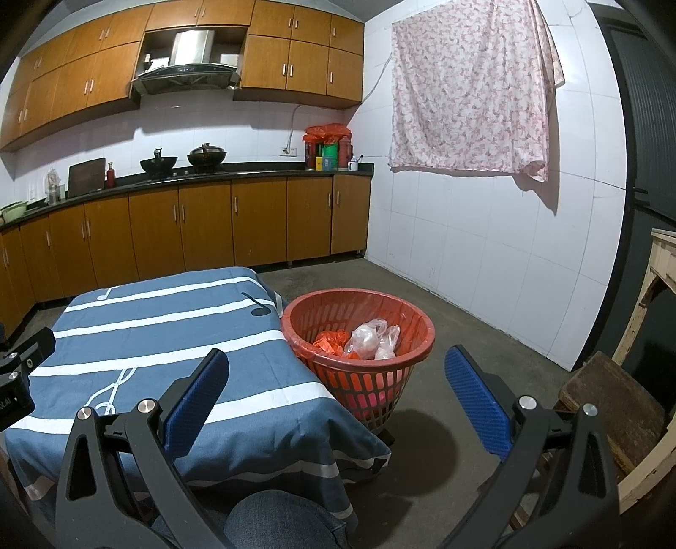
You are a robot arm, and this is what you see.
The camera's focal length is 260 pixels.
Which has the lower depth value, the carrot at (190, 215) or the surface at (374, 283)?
I'd need a view that shows the carrot, and this one doesn't.
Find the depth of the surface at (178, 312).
44.9 centimeters from the camera.
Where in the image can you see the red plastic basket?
(359, 384)
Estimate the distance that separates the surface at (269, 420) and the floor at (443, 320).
135.1 centimeters or so.
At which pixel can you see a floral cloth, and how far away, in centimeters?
(469, 89), 109.9 centimeters
